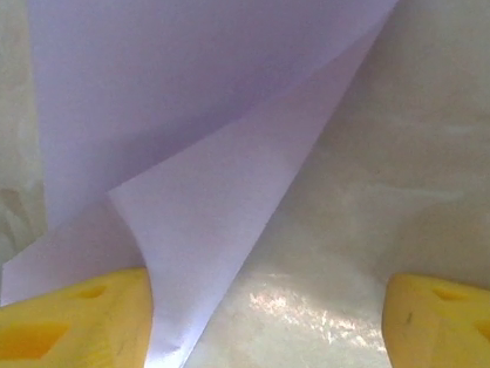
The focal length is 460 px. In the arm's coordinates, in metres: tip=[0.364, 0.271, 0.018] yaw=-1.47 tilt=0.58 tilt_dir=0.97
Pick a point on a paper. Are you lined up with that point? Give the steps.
Paper: pixel (203, 90)
Going straight down, the gripper lands at: (293, 275)
Offset right in the image: about -0.021 m
Offset up in the image: about 0.040 m
Image right, in the arm's axes = (cos(yaw), sin(yaw)) = (cos(-1.47), sin(-1.47)) = (0.101, -0.995)
Image up, in the arm's axes = (-sin(yaw), cos(yaw)) = (0.995, 0.101)
Move = offset right * image right + offset up * image up = -0.021 * (0.101, -0.995) + 0.040 * (0.995, 0.101) = (0.038, 0.025) m
Goal = tip + move = (0.364, 0.271) + (0.038, 0.025) = (0.402, 0.296) m
Distance to move = sqrt(0.038^2 + 0.025^2) = 0.045 m
Lined up (within 0.02 m)? 0.045 >= 0.02, so no
